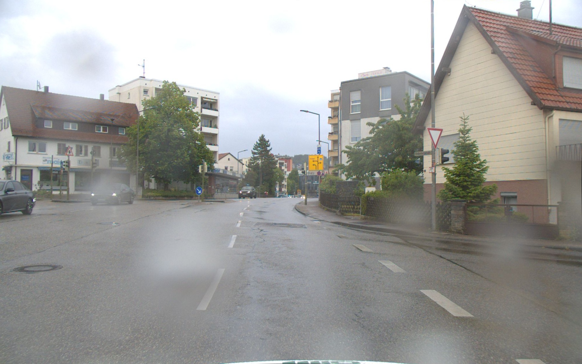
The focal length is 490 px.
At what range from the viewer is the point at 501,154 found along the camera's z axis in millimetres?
20156

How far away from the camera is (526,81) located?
18.5 metres

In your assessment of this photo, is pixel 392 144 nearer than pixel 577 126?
No

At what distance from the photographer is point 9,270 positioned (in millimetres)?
8486

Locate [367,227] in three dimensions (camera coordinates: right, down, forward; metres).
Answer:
(2.73, 1.76, 18.54)

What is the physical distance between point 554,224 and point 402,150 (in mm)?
12804

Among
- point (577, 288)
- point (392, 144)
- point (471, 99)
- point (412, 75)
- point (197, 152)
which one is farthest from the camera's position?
point (197, 152)

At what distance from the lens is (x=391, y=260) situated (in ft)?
33.2

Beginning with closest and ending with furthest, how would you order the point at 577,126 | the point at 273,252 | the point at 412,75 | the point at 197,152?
the point at 273,252 < the point at 577,126 < the point at 412,75 < the point at 197,152

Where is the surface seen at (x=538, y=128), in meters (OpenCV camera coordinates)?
(9.17, -1.83, 18.51)

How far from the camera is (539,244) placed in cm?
1332

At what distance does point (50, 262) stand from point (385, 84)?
42791 mm

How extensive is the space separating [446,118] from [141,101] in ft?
189

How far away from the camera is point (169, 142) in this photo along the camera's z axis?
62.0 metres

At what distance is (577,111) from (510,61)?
305cm

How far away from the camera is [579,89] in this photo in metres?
19.5

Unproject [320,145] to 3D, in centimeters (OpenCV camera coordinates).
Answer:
(249, -323, 4873)

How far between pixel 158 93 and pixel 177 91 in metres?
3.06

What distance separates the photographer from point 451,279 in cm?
817

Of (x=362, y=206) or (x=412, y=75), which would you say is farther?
(x=412, y=75)

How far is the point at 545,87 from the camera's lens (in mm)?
18747

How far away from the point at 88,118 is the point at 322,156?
112 ft

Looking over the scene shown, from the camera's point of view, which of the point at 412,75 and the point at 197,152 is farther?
the point at 197,152
